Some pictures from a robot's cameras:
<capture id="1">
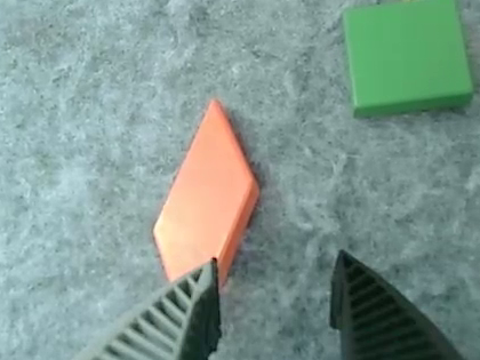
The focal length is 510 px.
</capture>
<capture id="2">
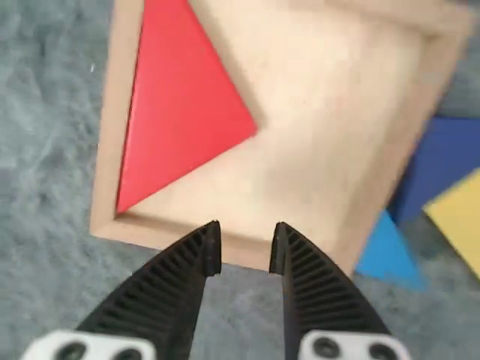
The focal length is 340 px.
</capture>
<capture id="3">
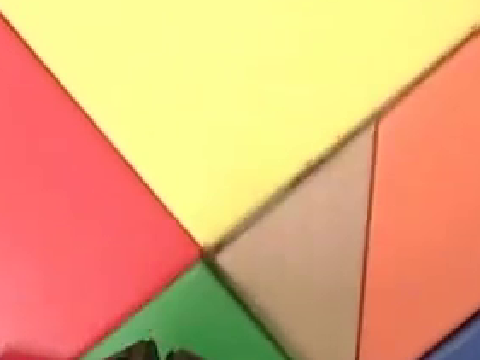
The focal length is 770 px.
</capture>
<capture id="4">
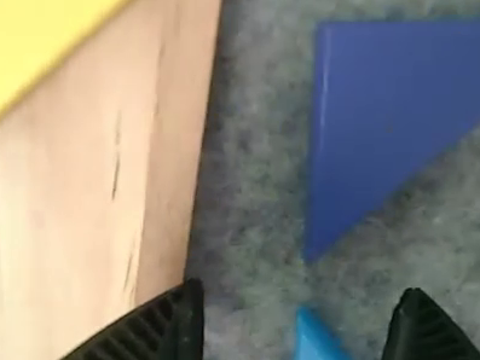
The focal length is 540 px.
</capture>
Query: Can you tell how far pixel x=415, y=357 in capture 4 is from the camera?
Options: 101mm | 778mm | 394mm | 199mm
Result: 101mm
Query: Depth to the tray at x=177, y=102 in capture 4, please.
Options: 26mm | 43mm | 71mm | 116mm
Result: 116mm
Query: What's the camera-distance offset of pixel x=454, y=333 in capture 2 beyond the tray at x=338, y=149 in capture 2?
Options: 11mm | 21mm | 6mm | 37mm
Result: 37mm
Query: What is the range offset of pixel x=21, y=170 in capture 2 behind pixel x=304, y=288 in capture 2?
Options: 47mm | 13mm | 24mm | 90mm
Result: 47mm
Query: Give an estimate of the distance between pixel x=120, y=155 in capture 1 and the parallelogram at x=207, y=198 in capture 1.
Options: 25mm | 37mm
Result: 37mm
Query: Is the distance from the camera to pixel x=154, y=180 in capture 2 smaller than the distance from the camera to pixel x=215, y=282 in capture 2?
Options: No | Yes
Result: Yes
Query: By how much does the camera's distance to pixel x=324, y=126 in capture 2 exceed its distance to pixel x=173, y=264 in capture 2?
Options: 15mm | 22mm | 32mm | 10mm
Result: 32mm
